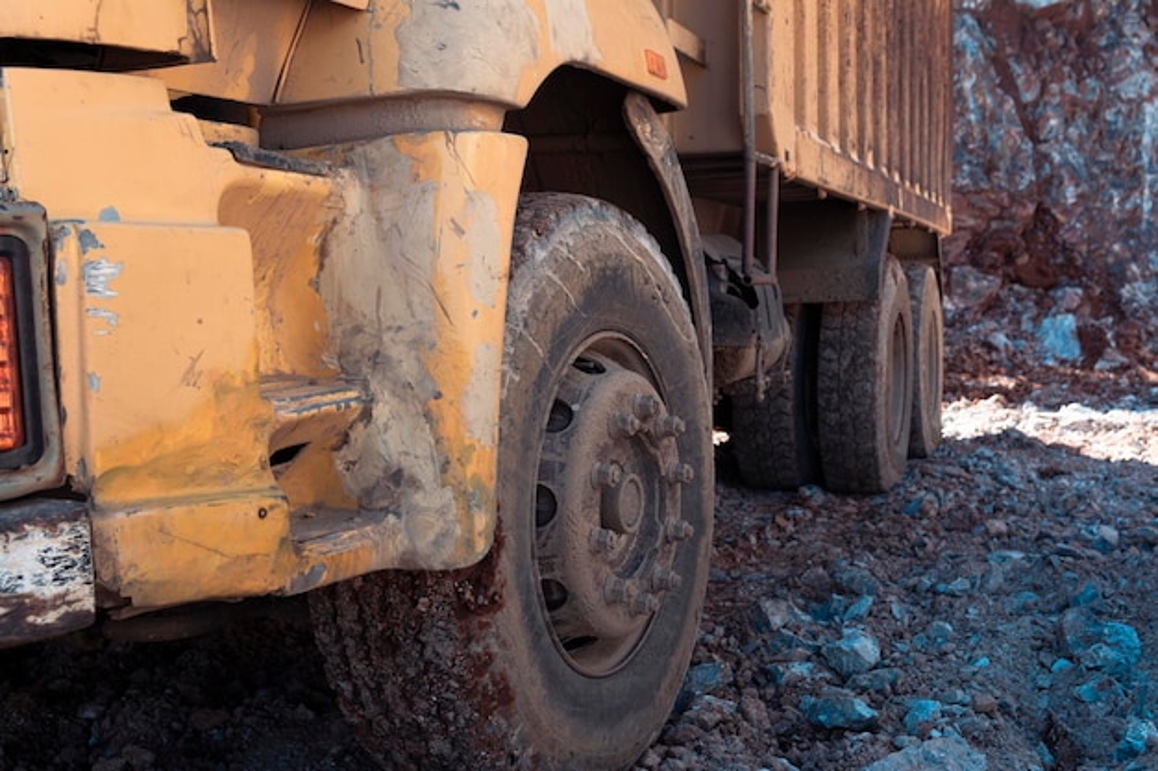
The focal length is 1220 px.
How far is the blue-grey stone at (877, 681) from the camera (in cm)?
289.6
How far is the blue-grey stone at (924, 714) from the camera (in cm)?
266.6
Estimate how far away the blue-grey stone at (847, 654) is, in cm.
301.2
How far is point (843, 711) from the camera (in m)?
2.674
